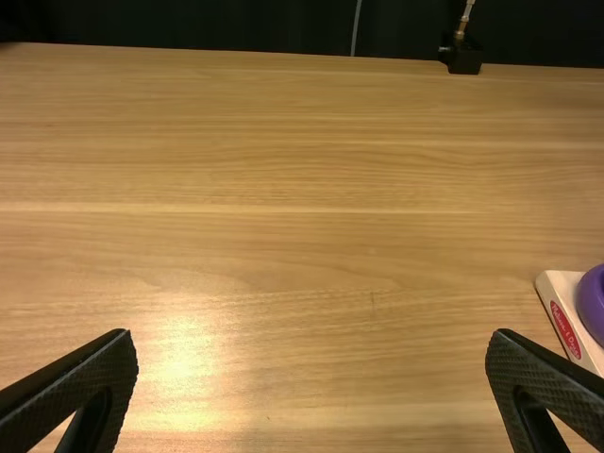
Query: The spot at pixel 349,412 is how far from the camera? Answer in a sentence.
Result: The spot at pixel 349,412 sits 0.197 m from the camera.
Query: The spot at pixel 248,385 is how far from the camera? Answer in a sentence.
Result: The spot at pixel 248,385 sits 0.204 m from the camera.
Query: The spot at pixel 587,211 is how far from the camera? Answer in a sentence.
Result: The spot at pixel 587,211 sits 0.331 m from the camera.
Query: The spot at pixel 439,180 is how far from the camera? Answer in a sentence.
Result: The spot at pixel 439,180 sits 0.351 m from the camera.
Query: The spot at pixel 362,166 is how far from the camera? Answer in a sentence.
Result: The spot at pixel 362,166 sits 0.360 m from the camera.
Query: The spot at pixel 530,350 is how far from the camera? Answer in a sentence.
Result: The spot at pixel 530,350 sits 0.071 m from the camera.
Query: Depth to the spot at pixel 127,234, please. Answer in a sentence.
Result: From where the picture was taken, the spot at pixel 127,234 is about 0.279 m away.
